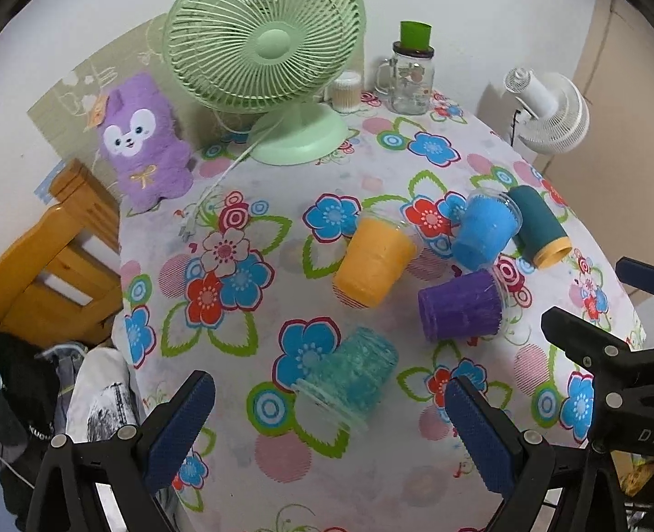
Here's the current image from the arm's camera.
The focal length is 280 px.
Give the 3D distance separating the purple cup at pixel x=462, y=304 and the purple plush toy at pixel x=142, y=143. 0.464 m
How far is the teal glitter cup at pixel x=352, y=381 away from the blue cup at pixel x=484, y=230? 0.213 m
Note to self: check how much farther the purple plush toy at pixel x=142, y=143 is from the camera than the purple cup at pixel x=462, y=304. 0.090 m
